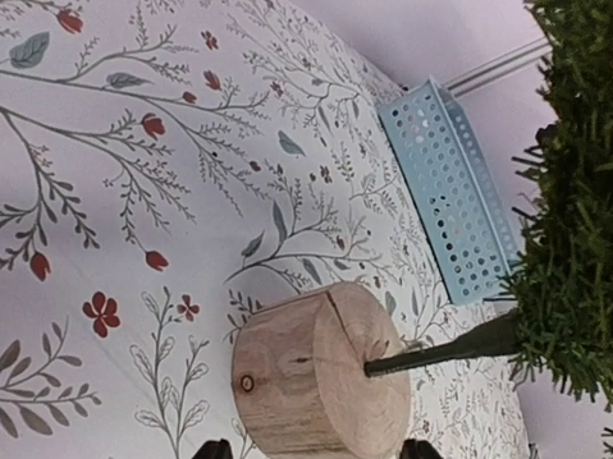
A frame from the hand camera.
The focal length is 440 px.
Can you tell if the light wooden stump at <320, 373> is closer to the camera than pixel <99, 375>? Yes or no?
No
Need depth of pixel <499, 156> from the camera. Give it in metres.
Approximately 0.794 m
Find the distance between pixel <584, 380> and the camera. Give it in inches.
Approximately 5.2 in
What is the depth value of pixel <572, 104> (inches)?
Approximately 4.5 in
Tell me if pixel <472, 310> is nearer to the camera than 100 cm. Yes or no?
Yes
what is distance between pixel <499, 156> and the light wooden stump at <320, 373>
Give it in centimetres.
Approximately 75.1 cm
